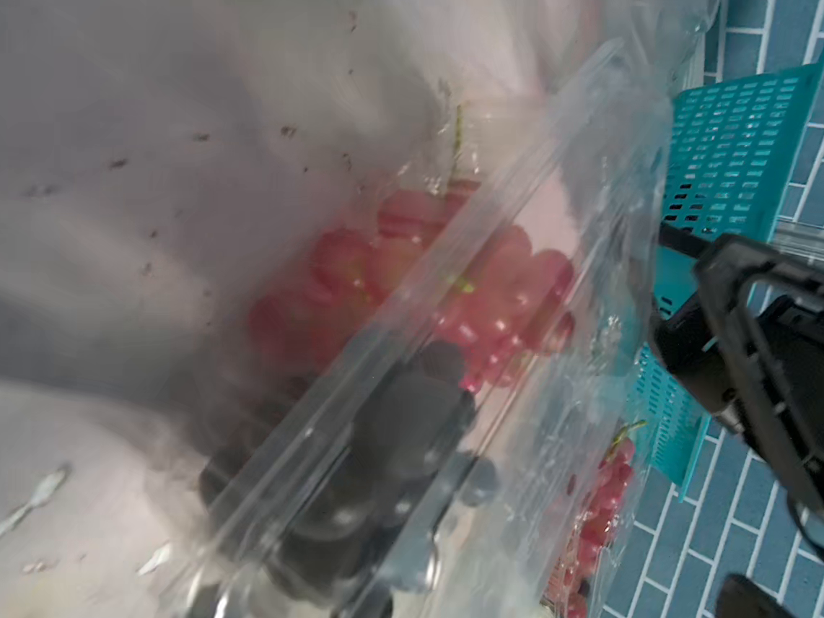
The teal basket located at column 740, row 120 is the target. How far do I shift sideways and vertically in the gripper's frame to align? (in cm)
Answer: Right by 19.2 centimeters, up by 4.2 centimeters.
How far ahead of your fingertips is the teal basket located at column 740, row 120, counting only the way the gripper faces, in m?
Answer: Roughly 0.310 meters.
